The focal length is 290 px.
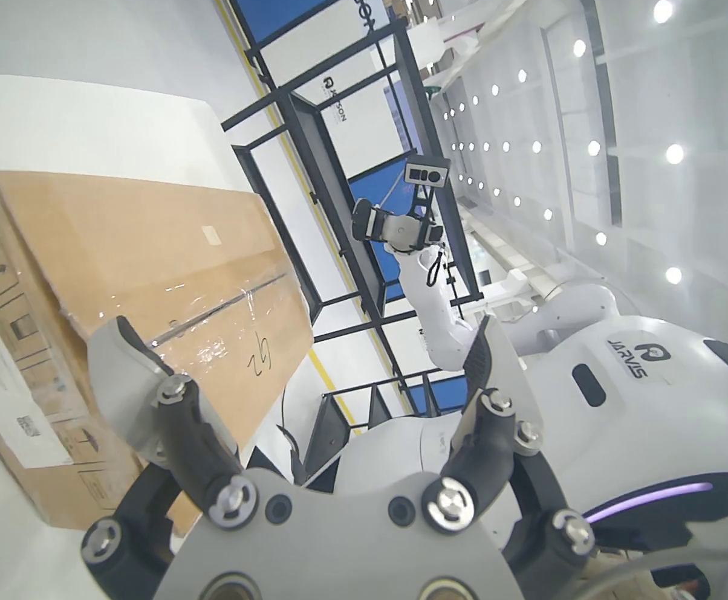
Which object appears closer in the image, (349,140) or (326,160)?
(326,160)

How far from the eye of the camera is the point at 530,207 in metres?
5.29

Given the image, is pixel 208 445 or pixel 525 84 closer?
pixel 208 445

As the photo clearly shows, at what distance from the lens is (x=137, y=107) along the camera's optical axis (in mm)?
425

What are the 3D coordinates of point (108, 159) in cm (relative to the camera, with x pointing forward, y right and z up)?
(35.3, -34.6, 19.2)

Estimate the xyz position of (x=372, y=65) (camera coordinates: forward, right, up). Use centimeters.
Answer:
(236.2, 7.1, 193.9)

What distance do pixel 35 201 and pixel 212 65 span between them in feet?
8.27

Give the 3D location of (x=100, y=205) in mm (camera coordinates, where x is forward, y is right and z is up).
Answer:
(170, -172, 63)

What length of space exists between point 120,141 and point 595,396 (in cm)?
72.3

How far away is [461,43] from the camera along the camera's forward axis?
164.70 inches

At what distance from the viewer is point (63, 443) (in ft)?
0.52

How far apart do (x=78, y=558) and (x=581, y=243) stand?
19.266 feet

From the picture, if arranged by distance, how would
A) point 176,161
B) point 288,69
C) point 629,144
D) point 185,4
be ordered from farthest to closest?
point 629,144 > point 288,69 > point 185,4 > point 176,161

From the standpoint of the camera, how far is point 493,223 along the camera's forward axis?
589.9 centimetres

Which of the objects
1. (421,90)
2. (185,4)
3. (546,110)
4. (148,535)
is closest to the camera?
(148,535)

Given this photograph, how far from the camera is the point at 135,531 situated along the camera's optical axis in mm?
58

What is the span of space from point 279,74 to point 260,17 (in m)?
0.47

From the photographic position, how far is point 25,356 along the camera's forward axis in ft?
0.47

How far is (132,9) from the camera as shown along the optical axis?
1285mm

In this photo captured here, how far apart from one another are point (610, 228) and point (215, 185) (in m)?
5.40

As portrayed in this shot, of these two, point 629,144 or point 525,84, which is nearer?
point 629,144

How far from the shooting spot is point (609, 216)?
4.22 m

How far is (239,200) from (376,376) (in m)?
3.03
